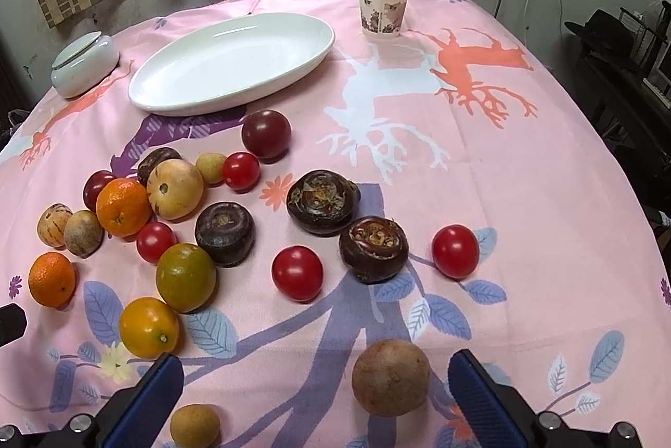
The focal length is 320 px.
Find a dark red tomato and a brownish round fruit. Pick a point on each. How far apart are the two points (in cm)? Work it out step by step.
Dark red tomato: at (296, 266), depth ≈ 18.1 cm
Brownish round fruit: at (391, 372), depth ≈ 14.3 cm
Gap in the image plane ≈ 6.9 cm
Depth gap = 18.1 - 14.3 = 3.8 cm
Distance = √(gap in the image plane² + depth gap²) = √(6.9² + 3.8²) = 7.9 cm
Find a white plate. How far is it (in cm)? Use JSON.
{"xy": [235, 62], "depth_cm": 34.0}
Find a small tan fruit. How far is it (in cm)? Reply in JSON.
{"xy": [53, 220], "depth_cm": 21.5}
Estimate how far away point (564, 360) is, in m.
0.15
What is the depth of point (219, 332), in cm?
19.0
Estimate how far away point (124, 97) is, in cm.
34.3
